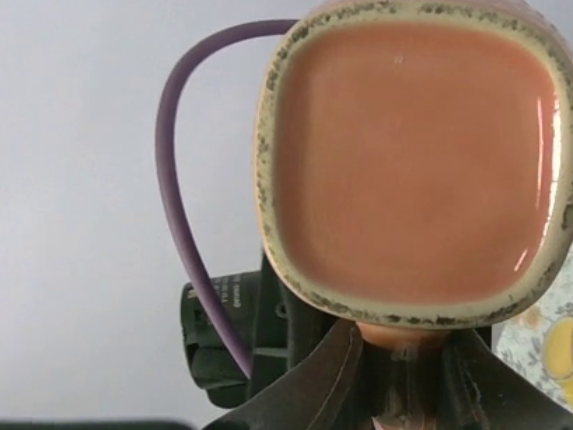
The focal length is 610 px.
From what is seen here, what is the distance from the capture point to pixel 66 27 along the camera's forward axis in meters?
0.627

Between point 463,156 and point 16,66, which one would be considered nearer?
point 463,156

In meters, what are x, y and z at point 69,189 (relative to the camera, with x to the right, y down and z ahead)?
(-0.213, -0.024, 0.664)

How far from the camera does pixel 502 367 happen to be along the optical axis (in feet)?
0.304

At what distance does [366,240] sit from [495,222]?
2.0 cm

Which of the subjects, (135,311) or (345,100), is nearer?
(345,100)

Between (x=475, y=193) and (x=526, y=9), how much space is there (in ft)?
0.092

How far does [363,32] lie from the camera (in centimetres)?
8.6

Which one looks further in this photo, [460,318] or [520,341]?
[520,341]

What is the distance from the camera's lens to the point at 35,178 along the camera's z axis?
25.86 inches

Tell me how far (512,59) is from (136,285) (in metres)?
0.649

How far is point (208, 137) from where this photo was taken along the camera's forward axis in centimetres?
66.9

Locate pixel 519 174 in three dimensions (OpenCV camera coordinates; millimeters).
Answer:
(34, -6, 85)

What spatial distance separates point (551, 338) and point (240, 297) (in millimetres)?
306

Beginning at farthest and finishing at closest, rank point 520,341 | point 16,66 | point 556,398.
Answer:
point 520,341 → point 16,66 → point 556,398

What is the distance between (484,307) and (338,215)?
2.7 cm

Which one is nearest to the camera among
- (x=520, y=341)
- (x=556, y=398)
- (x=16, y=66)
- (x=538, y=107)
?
(x=538, y=107)

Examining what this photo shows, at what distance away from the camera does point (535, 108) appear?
3.27 inches

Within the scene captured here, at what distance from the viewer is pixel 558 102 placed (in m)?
0.082

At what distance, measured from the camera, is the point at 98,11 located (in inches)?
24.71

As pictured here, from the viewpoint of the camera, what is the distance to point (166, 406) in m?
0.735

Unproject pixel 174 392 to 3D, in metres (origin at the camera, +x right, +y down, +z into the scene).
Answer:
(-0.126, 0.207, 0.732)
